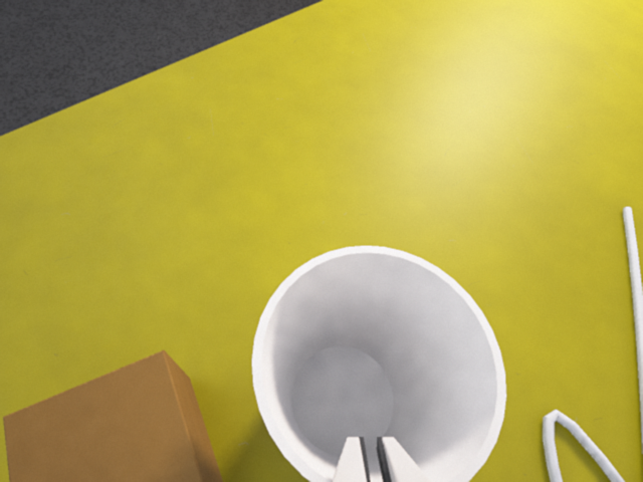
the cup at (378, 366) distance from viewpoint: 22.1 cm
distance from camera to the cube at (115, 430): 14.5 cm
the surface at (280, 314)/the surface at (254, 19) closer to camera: the surface at (280, 314)
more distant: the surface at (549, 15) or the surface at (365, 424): the surface at (549, 15)
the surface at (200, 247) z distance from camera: 25.3 cm
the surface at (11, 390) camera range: 20.0 cm
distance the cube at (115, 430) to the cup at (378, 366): 13.4 cm
